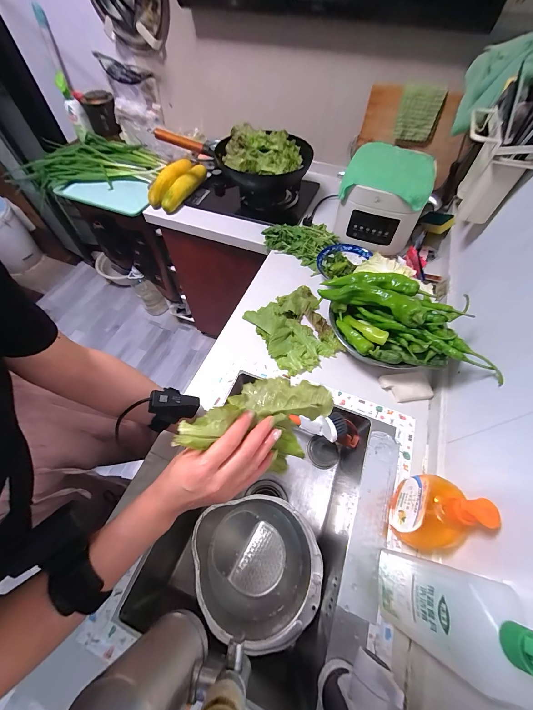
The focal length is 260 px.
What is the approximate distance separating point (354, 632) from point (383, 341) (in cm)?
47.0

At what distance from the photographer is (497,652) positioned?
0.796 feet

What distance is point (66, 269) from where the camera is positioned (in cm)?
177.2

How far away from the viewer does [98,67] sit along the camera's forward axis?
3.299 feet

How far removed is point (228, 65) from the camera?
2.883ft

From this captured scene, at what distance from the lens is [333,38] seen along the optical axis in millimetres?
670

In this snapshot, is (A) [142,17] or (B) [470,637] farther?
(A) [142,17]

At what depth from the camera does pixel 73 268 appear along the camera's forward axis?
5.895 feet

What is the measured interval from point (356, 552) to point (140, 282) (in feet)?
5.02

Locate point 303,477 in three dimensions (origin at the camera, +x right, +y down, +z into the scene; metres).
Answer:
(0.094, 0.312, 0.669)

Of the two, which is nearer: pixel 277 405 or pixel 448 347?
pixel 277 405

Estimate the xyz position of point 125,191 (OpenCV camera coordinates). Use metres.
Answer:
(-0.536, -0.620, 0.993)

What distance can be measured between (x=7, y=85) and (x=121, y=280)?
0.88m

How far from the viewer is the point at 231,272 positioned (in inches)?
40.15

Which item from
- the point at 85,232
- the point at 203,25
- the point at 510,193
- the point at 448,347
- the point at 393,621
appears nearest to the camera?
the point at 393,621

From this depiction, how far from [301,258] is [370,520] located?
0.70 meters

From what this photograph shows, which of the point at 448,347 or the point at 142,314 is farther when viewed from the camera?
the point at 142,314

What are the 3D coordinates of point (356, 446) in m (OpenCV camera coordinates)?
(0.204, 0.207, 0.594)

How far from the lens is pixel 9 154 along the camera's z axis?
1.26 meters

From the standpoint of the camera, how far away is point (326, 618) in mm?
461

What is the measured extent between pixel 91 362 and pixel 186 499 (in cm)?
22.9

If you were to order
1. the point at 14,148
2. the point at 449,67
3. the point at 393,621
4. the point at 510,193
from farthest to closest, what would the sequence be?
1. the point at 14,148
2. the point at 449,67
3. the point at 510,193
4. the point at 393,621

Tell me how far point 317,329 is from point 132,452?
1.841ft
